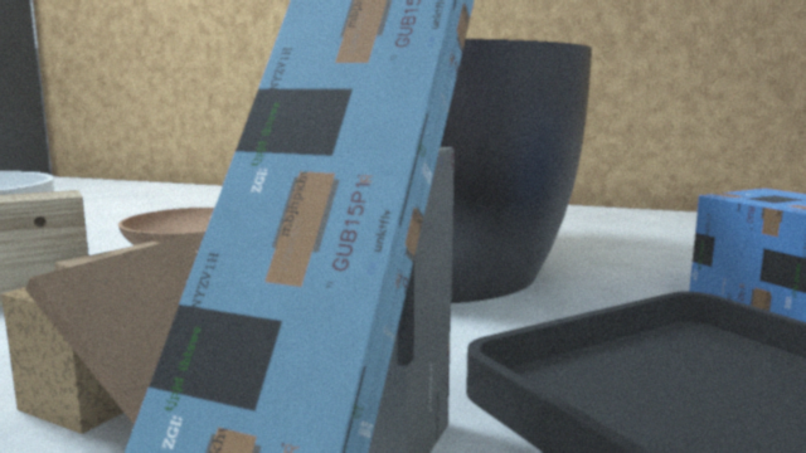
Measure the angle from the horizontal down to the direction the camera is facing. Roughly 12 deg
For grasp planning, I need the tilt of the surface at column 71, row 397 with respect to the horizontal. Roughly 90 deg
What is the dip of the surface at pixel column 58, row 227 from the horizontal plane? Roughly 90 deg
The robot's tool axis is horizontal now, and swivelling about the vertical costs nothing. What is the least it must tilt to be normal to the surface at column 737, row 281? Roughly 0 deg
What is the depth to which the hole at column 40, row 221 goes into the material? Roughly 1 centimeter
